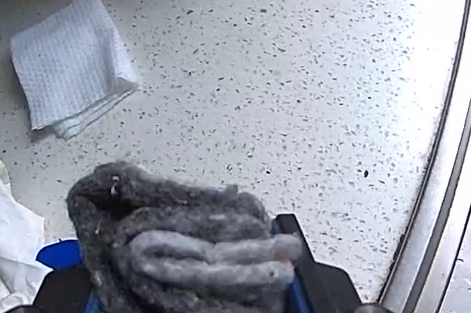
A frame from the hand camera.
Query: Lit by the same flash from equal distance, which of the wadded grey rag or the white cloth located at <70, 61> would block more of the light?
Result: The white cloth.
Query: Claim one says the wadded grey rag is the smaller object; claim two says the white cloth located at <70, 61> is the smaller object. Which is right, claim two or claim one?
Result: Claim one.
